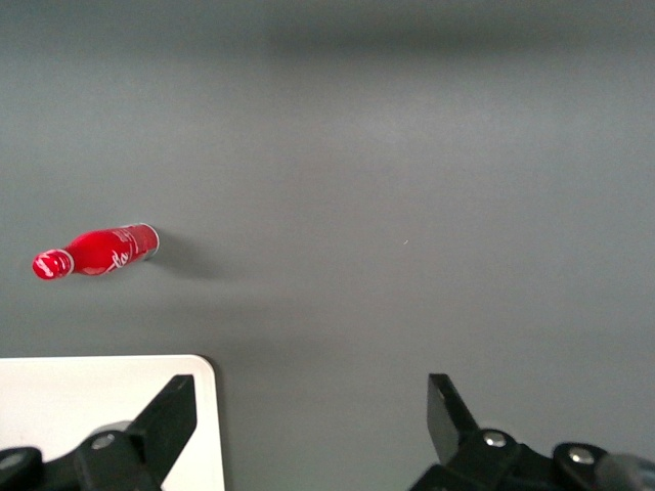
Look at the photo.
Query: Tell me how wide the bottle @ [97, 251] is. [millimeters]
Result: About 50 millimeters.
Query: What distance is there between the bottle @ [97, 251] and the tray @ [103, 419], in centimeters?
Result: I'd say 32.0 centimeters.
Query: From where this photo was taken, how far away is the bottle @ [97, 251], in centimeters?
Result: Approximately 43.0 centimeters.
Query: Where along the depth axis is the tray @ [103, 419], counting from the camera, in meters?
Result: It's about 0.594 meters away.
